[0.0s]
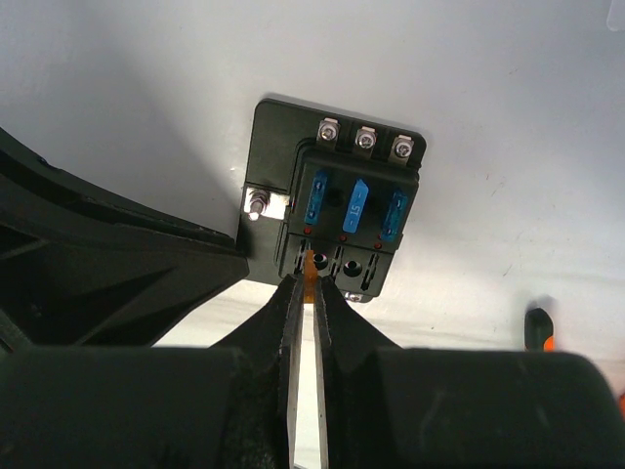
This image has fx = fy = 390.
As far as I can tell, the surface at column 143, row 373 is 32 millimeters from the camera.
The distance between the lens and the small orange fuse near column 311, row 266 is 148 millimeters.
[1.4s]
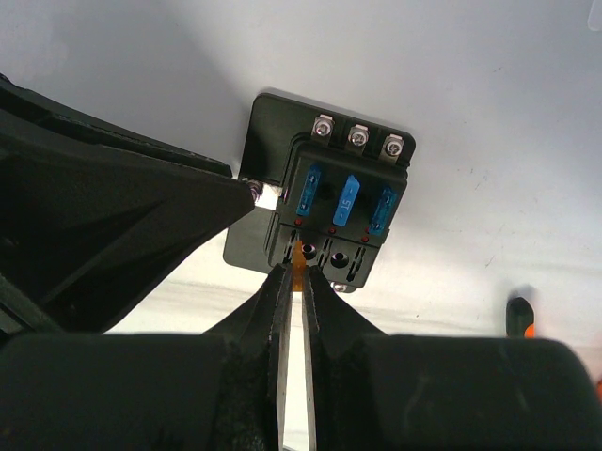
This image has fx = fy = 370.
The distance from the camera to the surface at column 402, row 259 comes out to 190 millimeters.
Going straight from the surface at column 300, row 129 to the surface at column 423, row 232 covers 79 millimeters.
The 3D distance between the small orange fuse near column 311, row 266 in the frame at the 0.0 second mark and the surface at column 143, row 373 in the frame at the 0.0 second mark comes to 117 millimeters.
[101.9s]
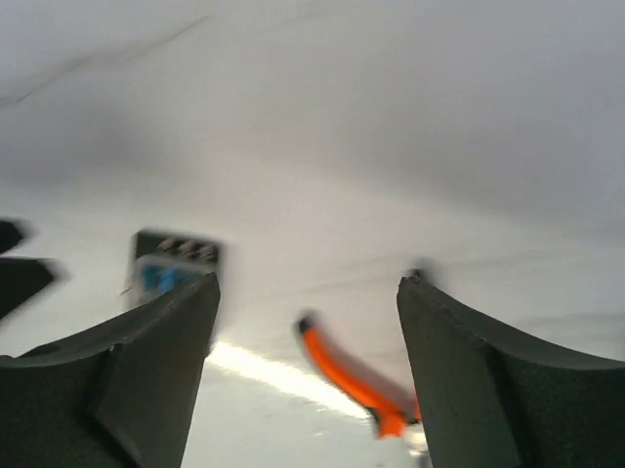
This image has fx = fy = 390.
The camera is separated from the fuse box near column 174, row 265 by 286 millimeters.
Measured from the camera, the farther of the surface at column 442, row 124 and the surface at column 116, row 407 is the surface at column 442, row 124.
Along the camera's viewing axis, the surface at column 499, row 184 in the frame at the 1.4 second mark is 168 millimeters out.
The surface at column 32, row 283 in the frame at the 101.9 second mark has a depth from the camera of 178 millimeters.
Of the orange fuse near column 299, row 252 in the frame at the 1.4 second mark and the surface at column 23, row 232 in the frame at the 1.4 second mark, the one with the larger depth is the orange fuse near column 299, row 252 in the frame at the 1.4 second mark.
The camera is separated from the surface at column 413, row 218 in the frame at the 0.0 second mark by 176 millimeters.
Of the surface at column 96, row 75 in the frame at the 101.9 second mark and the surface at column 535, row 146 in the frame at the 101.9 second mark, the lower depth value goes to the surface at column 535, row 146 in the frame at the 101.9 second mark.
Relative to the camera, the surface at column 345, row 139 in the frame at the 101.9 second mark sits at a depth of 254 millimeters.
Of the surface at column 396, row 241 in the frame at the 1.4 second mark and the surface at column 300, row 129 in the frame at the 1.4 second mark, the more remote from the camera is the surface at column 396, row 241 in the frame at the 1.4 second mark.
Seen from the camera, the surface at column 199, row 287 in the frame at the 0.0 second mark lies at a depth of 161 millimeters.
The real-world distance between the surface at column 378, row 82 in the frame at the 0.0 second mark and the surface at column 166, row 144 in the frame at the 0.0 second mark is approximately 93 millimeters.
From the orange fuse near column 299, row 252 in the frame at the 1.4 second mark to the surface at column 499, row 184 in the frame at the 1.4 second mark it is 98 millimeters.
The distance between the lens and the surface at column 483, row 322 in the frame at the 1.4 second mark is 206 millimeters.
